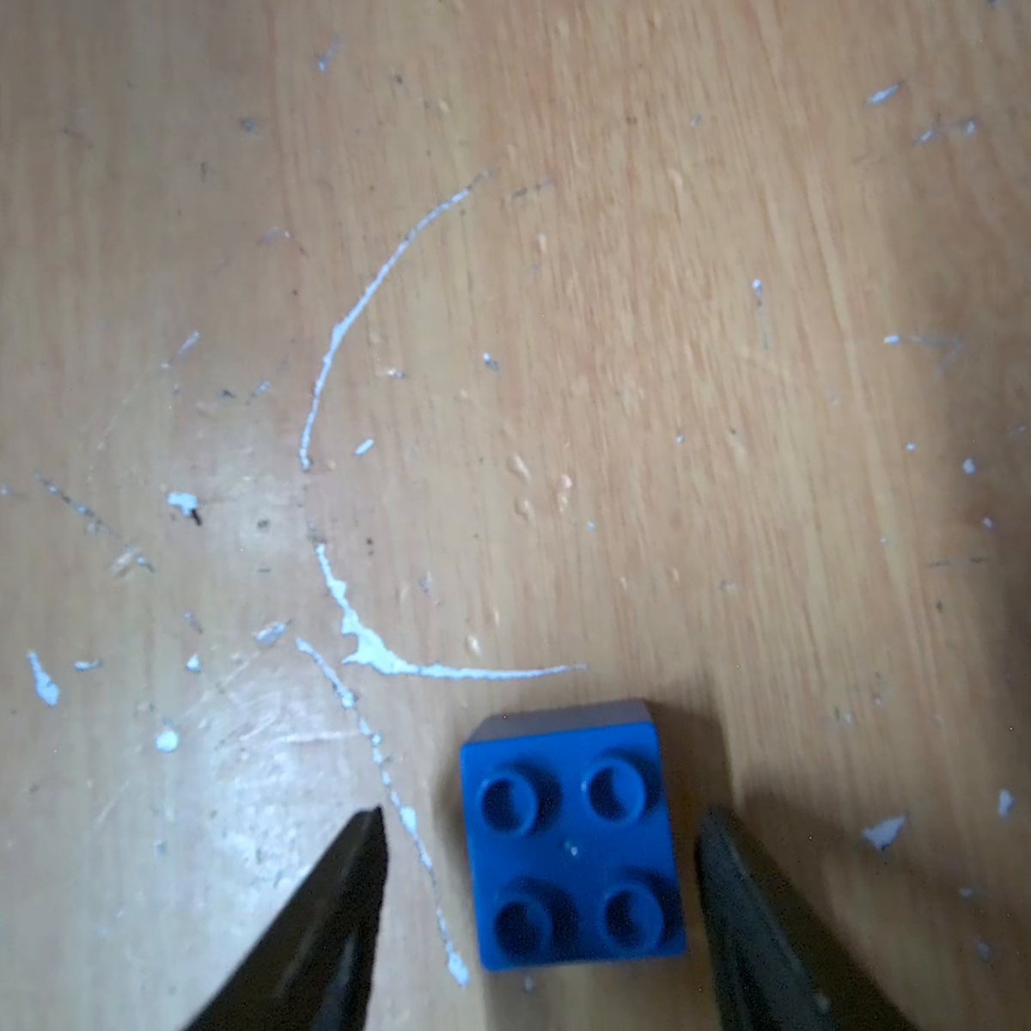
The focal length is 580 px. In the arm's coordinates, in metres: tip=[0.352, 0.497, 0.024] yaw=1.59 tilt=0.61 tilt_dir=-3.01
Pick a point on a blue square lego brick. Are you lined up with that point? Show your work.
Blue square lego brick: pixel (570, 857)
Going straight down, the gripper lands at: (529, 840)
Error right in the picture ≈ 0.006 m
Error up in the picture ≈ 0.000 m
Picture right, in the arm's axes = (cos(yaw), sin(yaw)) = (cos(1.59), sin(1.59)) = (-0.019, 1.000)
Picture up, in the arm's axes = (-sin(yaw), cos(yaw)) = (-1.000, -0.019)
Move = error right × picture right + error up × picture up = 0.006 × (-0.019, 1.000) + 0.000 × (-1.000, -0.019) = (0.000, 0.006) m
New position = tip + move = (0.352, 0.497) + (0.000, 0.006) = (0.352, 0.503) m
Length of the move = √(0.000² + 0.006²) = 0.006 m
Lined up (within 0.02 m)? 0.006 < 0.02, so yes
